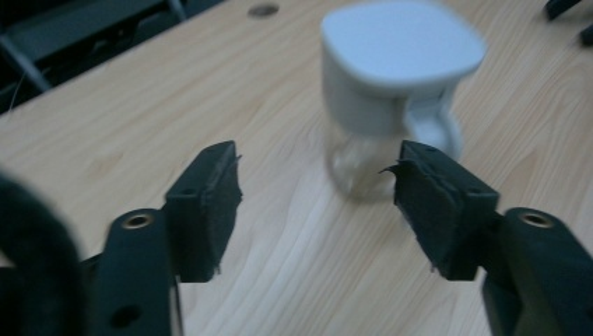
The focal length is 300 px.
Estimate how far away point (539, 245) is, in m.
0.061
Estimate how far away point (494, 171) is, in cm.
23.9
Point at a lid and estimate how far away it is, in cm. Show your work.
Position in the image: (402, 45)
Endpoints: (327, 48), (483, 42)
Size in the image = √((483 − 327)² + (48 − 42)²) = 156 px
Actual size ≈ 8.2 cm
Depth = focal length × actual size ÷ size in the image = 300 × 8.2 ÷ 156 = 15.8 cm
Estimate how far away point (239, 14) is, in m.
0.471
